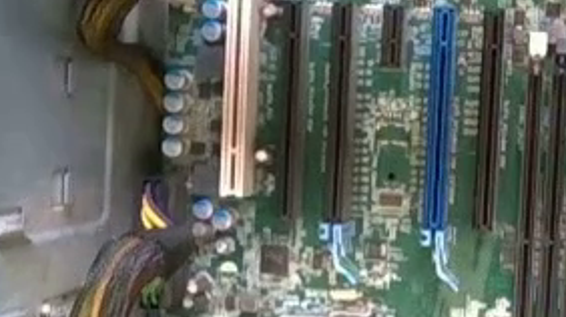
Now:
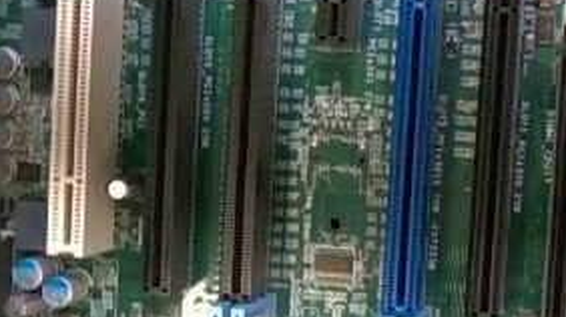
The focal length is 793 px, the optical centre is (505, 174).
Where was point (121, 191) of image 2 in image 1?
[263, 157]
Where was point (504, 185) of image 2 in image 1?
[495, 151]
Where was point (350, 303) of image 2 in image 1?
[400, 225]
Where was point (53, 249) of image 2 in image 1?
[223, 193]
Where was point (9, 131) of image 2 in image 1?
[186, 122]
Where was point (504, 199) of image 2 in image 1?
[495, 159]
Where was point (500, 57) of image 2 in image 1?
[492, 74]
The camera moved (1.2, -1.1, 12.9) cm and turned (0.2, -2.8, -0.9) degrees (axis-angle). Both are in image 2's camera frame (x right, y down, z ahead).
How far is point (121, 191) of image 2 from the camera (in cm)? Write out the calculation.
Match in image 1: (263, 157)
Lens distortion: small
Without the rotation = (263, 157) rotated by (-0.2, 2.8, 0.9) degrees = (305, 157)
Parallax in x = 305 - 121 = 184 px
Pixels from centre = 305 - 505 = -200 px
Depth = (focal length * move right - pixels from centre * move ahead) / parallax = (793 * 1.2 - (-200) * 12.9) / 184 = (951.6 - (-2580)) / 184 = 3531.6 / 184 = 19.2 cm
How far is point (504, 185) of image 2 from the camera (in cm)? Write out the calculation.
Match in image 1: (495, 151)
Lens distortion: small
Without the rotation = (495, 151) rotated by (-0.2, 2.8, 0.9) degrees = (534, 154)
Parallax in y = 154 - 185 = -31 px
Pixels from centre = 154 - 174 = -20 px
Depth = (focal length * move down - pixels from centre * move ahead) / parallax = (793 * (-1.1) - (-20) * 12.9) / (-31) = (-872.3 - (-258)) / (-31) = -614.3 / (-31) = 19.8 cm
